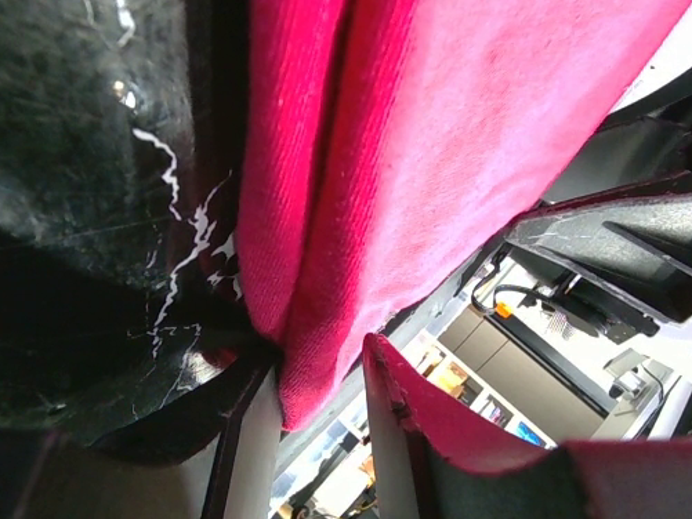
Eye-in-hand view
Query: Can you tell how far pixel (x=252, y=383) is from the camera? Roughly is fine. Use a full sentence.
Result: From the viewpoint of this photo, pixel (x=252, y=383) is 4 inches away.
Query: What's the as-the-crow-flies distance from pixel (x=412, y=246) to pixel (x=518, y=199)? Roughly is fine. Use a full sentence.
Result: Pixel (x=518, y=199) lies at a distance from pixel (x=412, y=246) of about 3 inches.
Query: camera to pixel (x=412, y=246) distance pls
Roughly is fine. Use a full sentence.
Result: From the lens, pixel (x=412, y=246) is about 5 inches away.
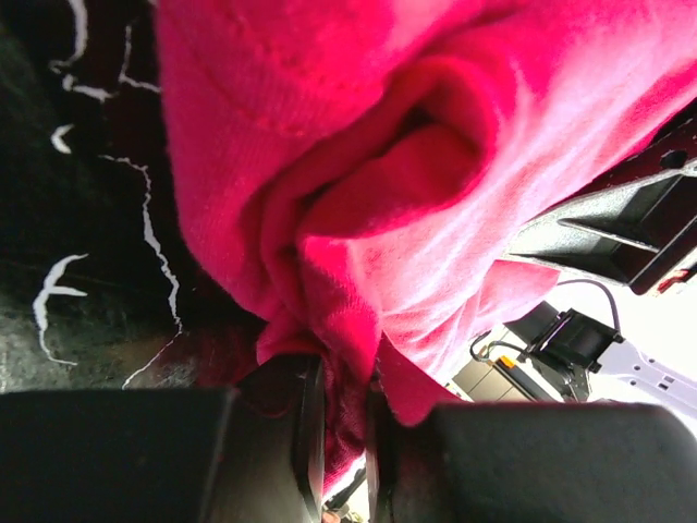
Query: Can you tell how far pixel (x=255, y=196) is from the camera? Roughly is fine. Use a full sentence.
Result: From the viewpoint of this photo, pixel (x=255, y=196) is 3 inches away.
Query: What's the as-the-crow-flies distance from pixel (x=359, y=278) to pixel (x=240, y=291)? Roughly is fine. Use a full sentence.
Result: Pixel (x=240, y=291) lies at a distance from pixel (x=359, y=278) of about 1 inch.
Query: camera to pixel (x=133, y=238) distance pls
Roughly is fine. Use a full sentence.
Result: From the lens, pixel (x=133, y=238) is about 3 inches away.
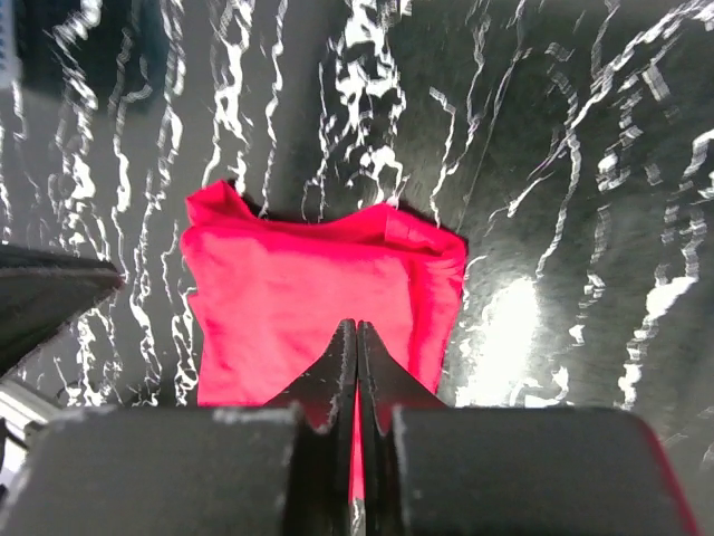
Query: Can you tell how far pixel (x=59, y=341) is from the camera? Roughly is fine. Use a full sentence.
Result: From the viewpoint of this photo, pixel (x=59, y=341) is 20 inches away.
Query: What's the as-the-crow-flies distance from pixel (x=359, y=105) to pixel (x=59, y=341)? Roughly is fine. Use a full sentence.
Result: Pixel (x=59, y=341) lies at a distance from pixel (x=359, y=105) of about 18 inches.
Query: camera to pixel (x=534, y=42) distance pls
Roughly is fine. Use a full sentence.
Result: From the lens, pixel (x=534, y=42) is about 10 inches away.
